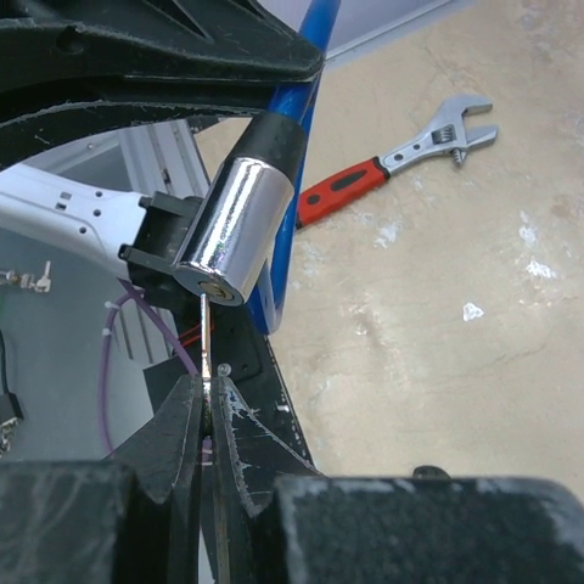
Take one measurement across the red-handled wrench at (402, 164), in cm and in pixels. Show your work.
Physical size: about 21.7 cm
Endpoints: (312, 223), (491, 108)
Size in the image = sqrt((491 - 312)^2 + (223 - 108)^2) = 213 px
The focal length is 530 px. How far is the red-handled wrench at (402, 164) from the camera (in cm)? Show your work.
Depth = focal length * physical size / size in the image = 530 * 21.7 / 213 = 54.0 cm
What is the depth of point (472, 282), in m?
0.478
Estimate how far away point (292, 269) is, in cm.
54.2
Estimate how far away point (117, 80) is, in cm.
17.7
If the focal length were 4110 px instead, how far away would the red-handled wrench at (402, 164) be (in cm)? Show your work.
Depth = focal length * physical size / size in the image = 4110 * 21.7 / 213 = 418.7 cm
